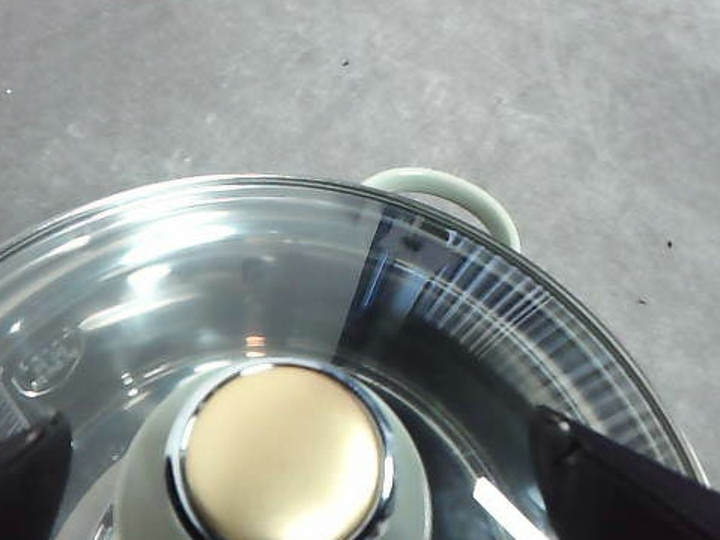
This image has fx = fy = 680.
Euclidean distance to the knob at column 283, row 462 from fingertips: 0.3 in
